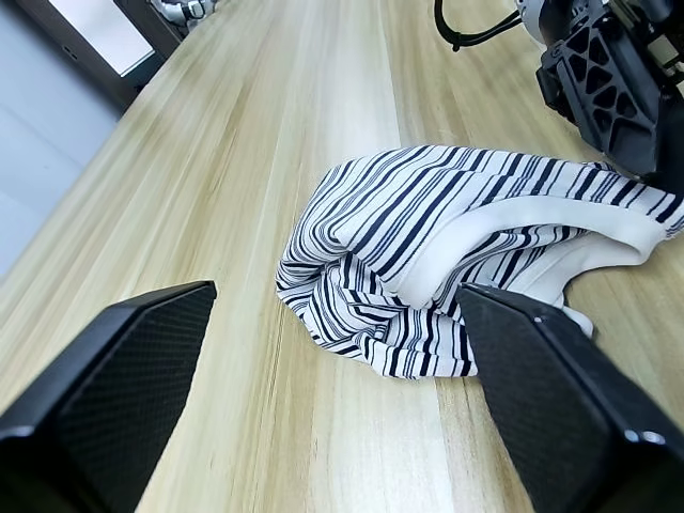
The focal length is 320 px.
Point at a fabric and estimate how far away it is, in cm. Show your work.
Position in the image: (400, 224)
Opposite edges: (280, 262), (642, 262)
Span in the image = 642 - 280 = 362 px
True span ~ 20.2 cm
Depth = focal length * true span / span in the image = 320 * 20.2 / 362 = 17.9 cm
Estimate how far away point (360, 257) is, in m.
0.168
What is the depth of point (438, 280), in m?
0.156
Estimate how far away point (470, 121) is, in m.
0.291
